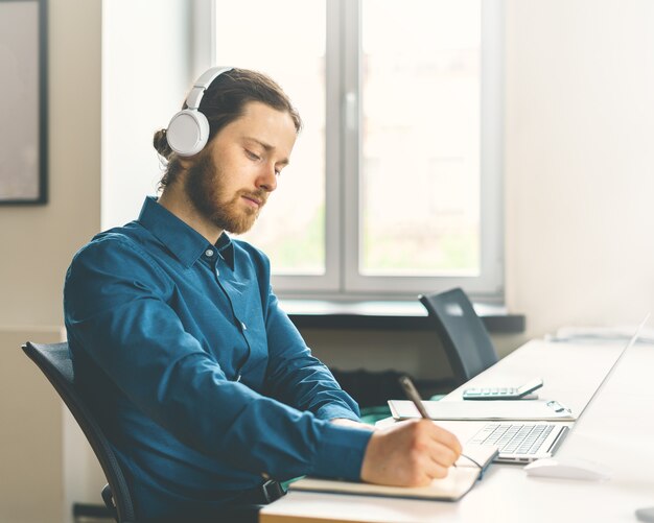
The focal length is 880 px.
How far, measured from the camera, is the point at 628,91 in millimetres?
2918

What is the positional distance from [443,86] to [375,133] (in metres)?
0.30

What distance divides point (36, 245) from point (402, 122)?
1384mm

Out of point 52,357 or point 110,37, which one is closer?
point 52,357

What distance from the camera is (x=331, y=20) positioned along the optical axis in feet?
10.9

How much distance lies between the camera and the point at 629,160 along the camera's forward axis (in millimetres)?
2922

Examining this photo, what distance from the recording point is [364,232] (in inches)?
130

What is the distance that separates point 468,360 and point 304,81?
1.51 m

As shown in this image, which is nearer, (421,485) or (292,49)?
(421,485)

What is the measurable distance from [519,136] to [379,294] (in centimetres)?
78

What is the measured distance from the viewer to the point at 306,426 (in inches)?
43.9

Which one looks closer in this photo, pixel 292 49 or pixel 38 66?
pixel 38 66

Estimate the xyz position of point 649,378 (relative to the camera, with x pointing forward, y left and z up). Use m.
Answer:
(2.00, -0.74, -0.27)

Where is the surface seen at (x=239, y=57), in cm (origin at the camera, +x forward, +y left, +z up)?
(344, 34, 80)

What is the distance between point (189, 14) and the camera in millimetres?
3428

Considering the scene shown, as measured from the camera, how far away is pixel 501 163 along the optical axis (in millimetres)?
3197

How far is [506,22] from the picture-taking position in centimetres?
302

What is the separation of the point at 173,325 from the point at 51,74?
1863 mm

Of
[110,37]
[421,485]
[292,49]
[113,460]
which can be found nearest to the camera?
[421,485]

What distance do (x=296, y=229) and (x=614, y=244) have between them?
1167mm

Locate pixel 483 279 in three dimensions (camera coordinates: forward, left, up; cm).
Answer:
(321, -57, -7)

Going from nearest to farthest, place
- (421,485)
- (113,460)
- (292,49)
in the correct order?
(421,485) → (113,460) → (292,49)

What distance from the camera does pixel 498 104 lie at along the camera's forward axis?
10.5ft
